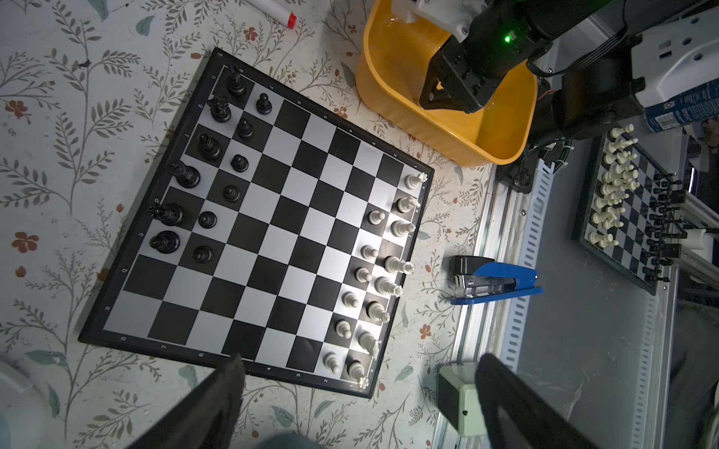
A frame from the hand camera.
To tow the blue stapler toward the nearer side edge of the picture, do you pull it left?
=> no
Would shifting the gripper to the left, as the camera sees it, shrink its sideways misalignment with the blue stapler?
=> no
